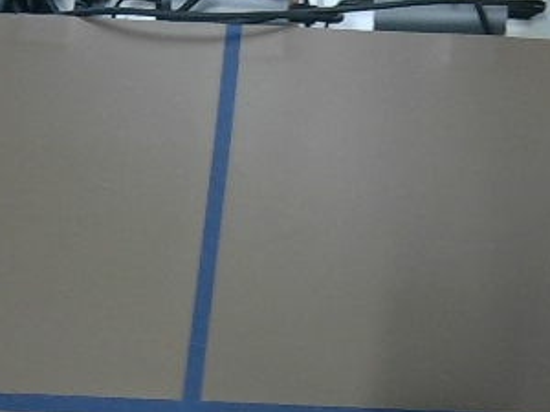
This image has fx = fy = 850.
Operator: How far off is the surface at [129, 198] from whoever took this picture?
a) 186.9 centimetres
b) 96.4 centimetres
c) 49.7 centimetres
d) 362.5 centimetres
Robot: c)
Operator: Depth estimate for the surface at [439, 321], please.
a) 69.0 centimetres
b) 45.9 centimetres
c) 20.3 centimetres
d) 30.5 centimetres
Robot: b)
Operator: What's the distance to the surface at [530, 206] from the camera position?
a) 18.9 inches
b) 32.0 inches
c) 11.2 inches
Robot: a)
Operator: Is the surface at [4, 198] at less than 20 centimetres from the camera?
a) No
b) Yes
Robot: a)
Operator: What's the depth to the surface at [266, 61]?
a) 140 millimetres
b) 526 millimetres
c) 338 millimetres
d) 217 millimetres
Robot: b)
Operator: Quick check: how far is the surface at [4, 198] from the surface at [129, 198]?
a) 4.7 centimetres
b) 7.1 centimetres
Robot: b)
